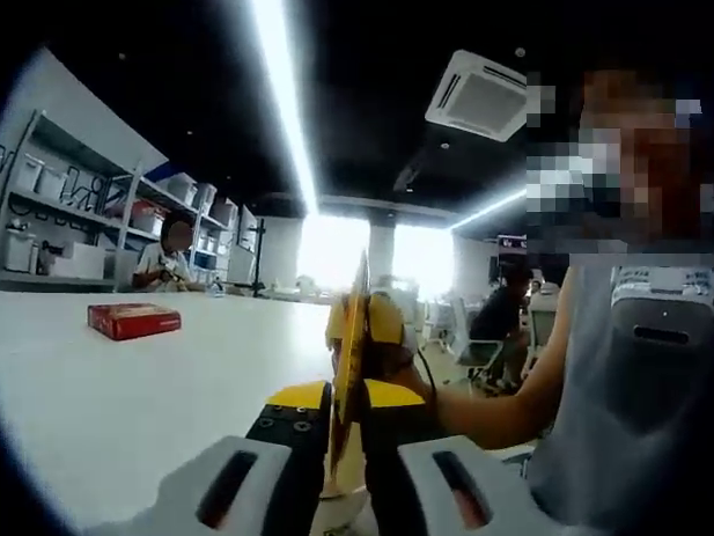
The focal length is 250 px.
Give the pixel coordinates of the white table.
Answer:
[129,394]

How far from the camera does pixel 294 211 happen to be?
4.875 metres

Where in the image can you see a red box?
(134, 321)

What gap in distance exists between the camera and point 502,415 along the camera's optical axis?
0.231m

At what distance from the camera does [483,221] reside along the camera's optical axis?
15.404 feet

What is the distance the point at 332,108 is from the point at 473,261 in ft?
13.418

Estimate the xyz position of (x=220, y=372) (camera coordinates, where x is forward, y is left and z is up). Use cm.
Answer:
(34.0, 23.0, -17.5)

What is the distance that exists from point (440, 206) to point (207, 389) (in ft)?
16.007

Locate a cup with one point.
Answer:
(343, 515)

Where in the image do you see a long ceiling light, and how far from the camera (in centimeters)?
(285,93), 181.4 centimeters

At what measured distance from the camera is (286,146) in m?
3.045

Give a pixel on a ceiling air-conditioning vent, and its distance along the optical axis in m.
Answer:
(481, 95), 1.425 m

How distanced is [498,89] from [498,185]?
232.5cm

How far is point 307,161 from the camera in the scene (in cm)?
339.6

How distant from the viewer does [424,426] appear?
6.9 centimetres

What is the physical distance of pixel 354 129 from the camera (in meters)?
2.622

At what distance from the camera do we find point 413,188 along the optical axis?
3.954 meters

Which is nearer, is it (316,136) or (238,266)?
(238,266)

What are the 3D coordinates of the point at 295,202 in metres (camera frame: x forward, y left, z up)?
(4.908, 1.283, 1.384)

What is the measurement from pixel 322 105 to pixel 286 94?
0.509 m

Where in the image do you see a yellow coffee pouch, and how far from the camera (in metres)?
[352,336], 0.133 metres

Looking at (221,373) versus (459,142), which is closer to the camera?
(221,373)

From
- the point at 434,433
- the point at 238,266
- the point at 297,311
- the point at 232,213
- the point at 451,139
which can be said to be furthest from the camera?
the point at 232,213
